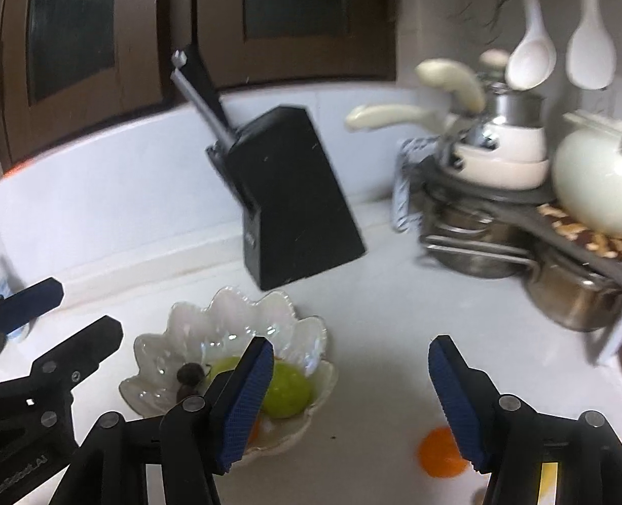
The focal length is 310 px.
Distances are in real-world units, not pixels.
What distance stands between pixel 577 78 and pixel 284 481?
53.3 centimetres

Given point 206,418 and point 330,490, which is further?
point 330,490

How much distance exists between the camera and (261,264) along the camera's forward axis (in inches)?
16.07

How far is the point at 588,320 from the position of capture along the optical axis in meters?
0.274

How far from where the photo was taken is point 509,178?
33.1 cm

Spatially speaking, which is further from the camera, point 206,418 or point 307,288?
point 307,288

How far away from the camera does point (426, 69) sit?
0.225m

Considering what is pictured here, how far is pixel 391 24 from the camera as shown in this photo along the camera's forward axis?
455mm

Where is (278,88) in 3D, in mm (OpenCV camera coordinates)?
(-59, -261, 451)

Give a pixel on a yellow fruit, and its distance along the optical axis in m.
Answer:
(547, 477), 0.145 m

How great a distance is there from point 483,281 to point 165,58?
57.8 cm

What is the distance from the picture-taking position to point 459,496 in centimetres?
17.3

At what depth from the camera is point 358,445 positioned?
0.233 metres

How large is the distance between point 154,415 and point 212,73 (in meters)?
0.467

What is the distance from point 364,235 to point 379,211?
0.059m

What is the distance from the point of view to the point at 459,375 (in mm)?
83

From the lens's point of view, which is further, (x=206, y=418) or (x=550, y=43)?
(x=550, y=43)

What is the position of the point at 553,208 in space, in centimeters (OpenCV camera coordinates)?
(29.8, -5.7, 30.1)
